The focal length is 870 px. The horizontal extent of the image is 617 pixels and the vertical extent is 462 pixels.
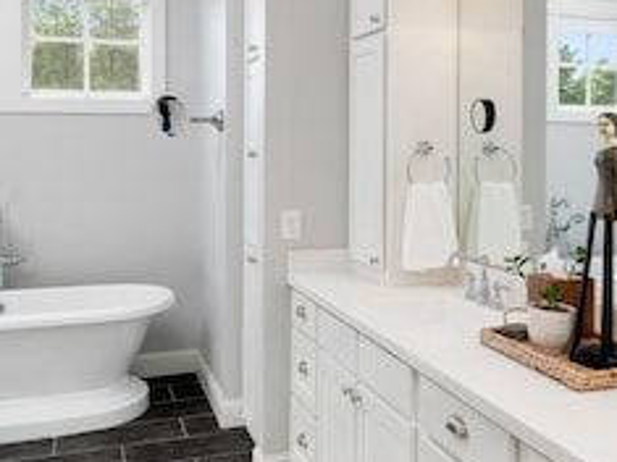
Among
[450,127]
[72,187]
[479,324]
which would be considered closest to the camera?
[479,324]

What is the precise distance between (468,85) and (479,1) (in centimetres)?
29

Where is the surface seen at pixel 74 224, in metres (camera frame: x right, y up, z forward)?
(-1.32, 0.03, 5.31)

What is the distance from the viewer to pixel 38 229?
5.26m

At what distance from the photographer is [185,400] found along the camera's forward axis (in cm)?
491

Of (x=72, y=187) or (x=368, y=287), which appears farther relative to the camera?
(x=72, y=187)

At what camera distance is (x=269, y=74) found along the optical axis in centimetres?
353

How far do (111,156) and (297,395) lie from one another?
247 centimetres

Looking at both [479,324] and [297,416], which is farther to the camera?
[297,416]

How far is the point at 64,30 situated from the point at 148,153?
83 centimetres

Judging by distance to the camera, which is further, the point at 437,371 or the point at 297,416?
the point at 297,416

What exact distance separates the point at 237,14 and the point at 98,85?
1.44 meters

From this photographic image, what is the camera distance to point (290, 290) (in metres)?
3.53

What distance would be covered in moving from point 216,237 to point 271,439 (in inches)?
58.0

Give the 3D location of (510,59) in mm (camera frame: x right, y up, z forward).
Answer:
(668, 564, 2812)

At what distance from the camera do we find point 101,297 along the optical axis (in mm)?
5161

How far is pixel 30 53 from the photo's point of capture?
17.3 feet

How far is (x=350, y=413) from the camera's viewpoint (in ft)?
8.86

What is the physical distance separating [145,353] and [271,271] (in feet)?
6.83

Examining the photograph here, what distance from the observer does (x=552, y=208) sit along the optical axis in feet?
8.38

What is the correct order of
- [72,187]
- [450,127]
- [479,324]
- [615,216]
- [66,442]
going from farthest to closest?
[72,187] > [66,442] > [450,127] > [479,324] > [615,216]

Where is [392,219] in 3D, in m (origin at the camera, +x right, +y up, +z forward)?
(0.32, 0.04, 3.22)

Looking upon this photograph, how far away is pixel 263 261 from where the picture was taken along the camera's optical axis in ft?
11.7
